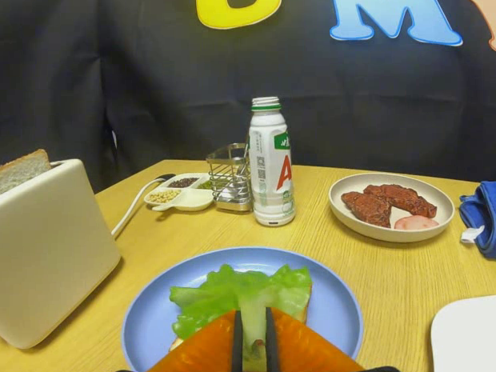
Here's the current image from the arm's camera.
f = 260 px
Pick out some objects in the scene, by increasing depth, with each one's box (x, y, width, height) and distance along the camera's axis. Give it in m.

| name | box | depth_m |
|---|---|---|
| white bowl | [329, 173, 125, 69] | 0.321 |
| white bottle | [248, 97, 47, 129] | 0.337 |
| brown meat patty | [341, 191, 50, 37] | 0.360 |
| brown meat patty | [364, 184, 73, 34] | 0.389 |
| metal wire rack | [206, 142, 47, 69] | 0.411 |
| white divided dish | [143, 173, 70, 38] | 0.478 |

